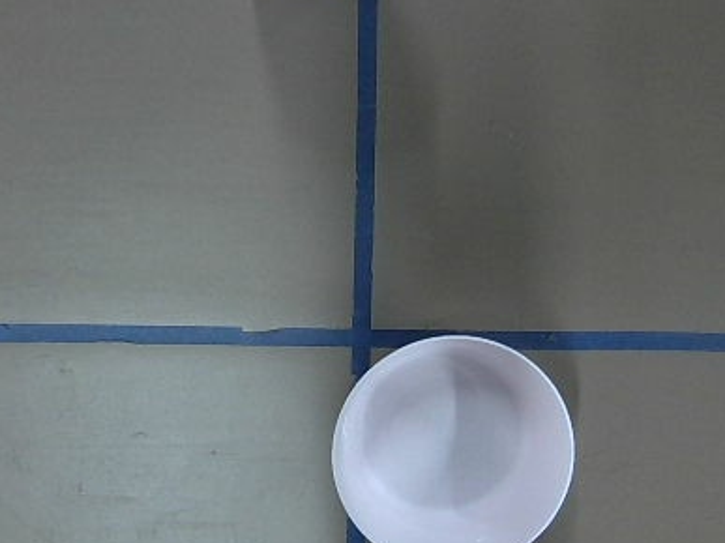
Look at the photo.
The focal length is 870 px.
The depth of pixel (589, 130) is 46.2 cm.
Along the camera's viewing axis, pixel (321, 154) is 45.7 cm out.
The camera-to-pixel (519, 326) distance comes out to 46.9 cm.
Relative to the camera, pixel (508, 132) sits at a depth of 46.0 cm.
